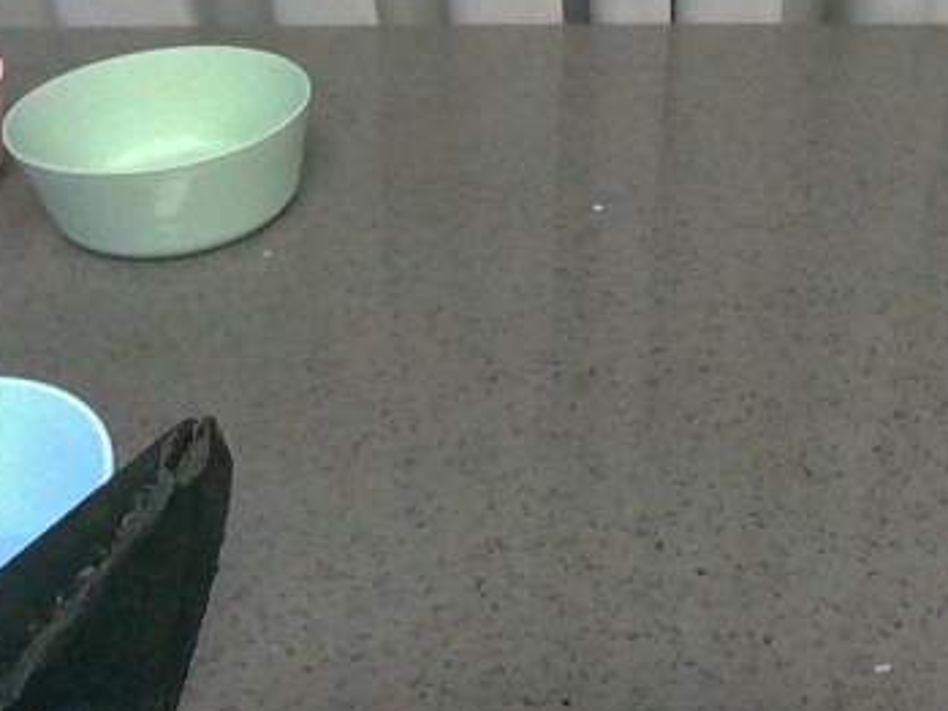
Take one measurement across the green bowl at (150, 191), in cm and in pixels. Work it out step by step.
Real size: about 11.0 cm
Opposite edges: (12, 151), (300, 151)
Size in the image = 300 - 12 = 288 px
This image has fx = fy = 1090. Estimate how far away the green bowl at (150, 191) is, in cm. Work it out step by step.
Distance from the camera = focal length * real size / size in the image = 1090 * 11.0 / 288 = 41.6 cm
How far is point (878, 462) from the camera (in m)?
0.318
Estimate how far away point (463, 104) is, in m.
0.541
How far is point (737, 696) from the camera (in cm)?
25.2
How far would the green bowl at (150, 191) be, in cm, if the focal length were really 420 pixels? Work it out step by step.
Distance from the camera = focal length * real size / size in the image = 420 * 11.0 / 288 = 16.0 cm
